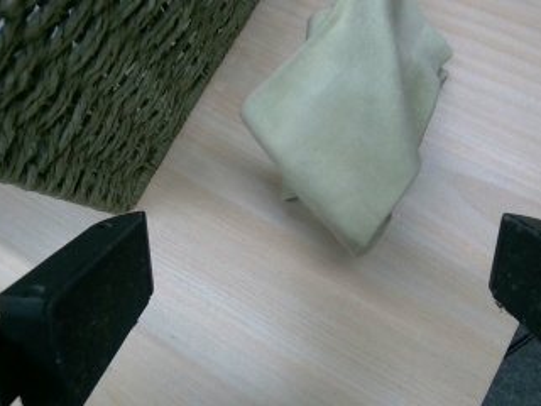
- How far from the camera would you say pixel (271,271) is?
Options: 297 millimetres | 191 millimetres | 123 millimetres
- 191 millimetres
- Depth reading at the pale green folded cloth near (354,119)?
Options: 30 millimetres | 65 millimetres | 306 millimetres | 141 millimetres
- 141 millimetres
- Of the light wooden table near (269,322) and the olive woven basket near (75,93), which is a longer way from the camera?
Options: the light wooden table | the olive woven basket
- the light wooden table
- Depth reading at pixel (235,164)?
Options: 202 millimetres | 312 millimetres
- 202 millimetres
